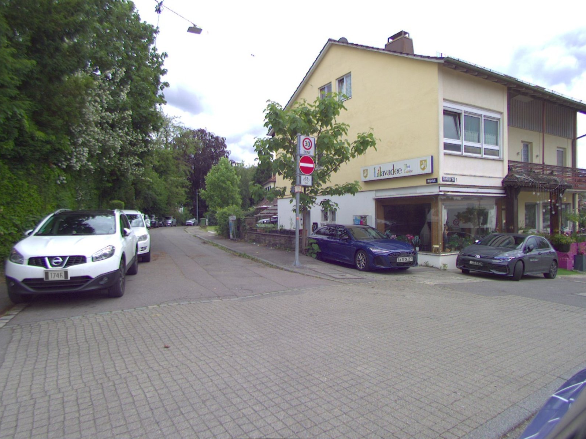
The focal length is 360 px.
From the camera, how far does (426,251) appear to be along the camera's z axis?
13.7 m

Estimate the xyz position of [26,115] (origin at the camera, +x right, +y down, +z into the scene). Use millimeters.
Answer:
(-6140, -2313, 8006)

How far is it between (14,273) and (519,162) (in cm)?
2094

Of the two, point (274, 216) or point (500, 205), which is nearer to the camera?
point (500, 205)

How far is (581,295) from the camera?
8.94 metres

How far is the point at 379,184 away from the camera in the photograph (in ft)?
51.0

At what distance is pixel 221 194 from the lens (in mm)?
44890

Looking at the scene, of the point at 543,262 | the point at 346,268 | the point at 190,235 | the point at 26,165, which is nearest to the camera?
the point at 26,165

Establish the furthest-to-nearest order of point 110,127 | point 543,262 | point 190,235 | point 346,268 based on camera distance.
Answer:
point 190,235
point 110,127
point 543,262
point 346,268

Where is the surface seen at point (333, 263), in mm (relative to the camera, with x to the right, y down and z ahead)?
(1349, 1443, 12442)

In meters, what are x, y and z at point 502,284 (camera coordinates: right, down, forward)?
(5.57, 1.67, 10.08)

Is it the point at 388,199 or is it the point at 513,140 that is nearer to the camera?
the point at 388,199

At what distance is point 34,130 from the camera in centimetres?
832

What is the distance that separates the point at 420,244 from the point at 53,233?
12.3m

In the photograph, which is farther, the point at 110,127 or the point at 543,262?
the point at 110,127

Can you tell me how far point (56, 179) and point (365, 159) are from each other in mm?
11755

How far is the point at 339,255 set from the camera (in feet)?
42.1

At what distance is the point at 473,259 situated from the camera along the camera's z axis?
1205cm

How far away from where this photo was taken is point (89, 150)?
12339mm

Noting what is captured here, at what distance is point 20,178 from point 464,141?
1430cm

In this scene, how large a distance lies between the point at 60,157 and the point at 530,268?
14523 millimetres

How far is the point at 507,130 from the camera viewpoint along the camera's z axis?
15.4m

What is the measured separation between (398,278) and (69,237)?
7.95 metres
